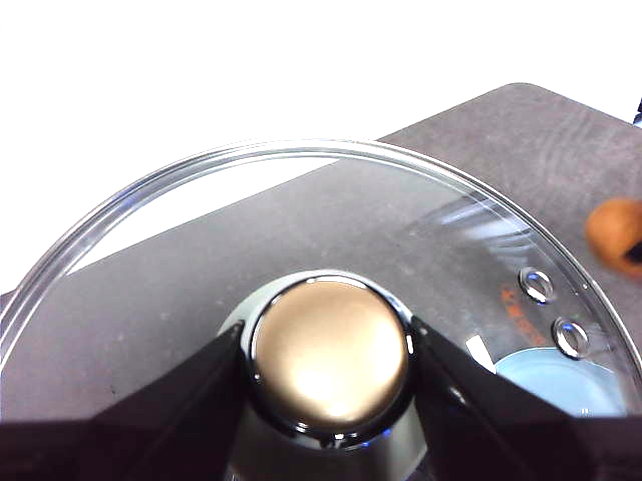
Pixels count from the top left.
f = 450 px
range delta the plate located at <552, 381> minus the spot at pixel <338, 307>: 431 millimeters
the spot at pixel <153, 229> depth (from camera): 821 millimeters
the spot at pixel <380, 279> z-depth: 691 millimeters
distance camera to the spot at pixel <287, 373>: 98 millimeters
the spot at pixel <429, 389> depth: 105 millimeters
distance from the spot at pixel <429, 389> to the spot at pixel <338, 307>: 28 millimeters
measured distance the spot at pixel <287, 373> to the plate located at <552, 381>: 535 millimeters
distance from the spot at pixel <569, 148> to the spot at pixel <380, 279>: 507 millimeters
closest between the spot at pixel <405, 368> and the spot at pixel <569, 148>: the spot at pixel <405, 368>
